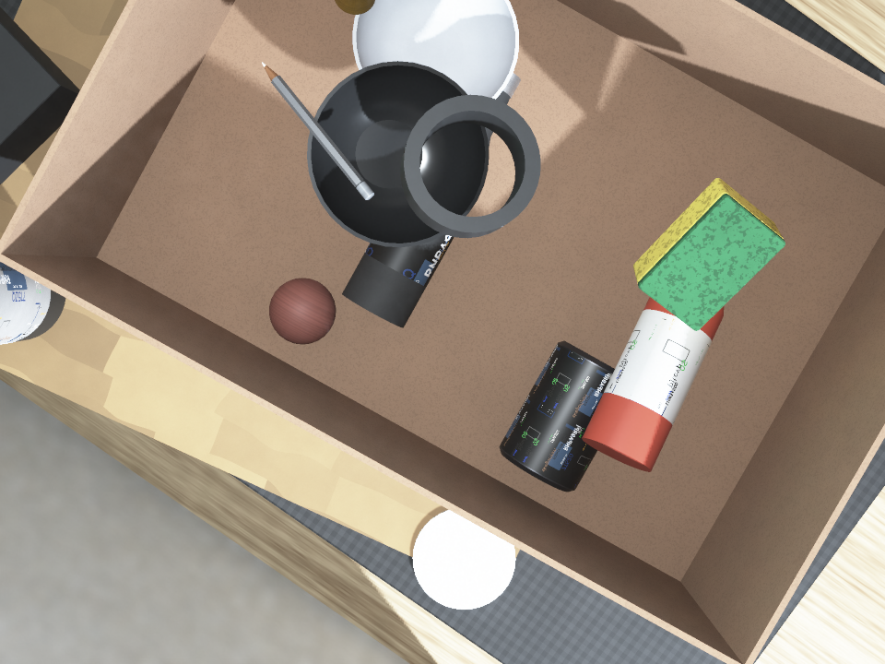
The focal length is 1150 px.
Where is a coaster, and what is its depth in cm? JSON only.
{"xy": [462, 562], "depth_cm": 101.9}
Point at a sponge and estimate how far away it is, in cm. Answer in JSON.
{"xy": [707, 254], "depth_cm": 83.7}
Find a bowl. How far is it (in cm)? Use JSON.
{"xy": [376, 148], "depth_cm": 91.6}
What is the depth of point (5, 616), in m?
1.175
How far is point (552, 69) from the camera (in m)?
0.997
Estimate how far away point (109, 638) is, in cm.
127.5
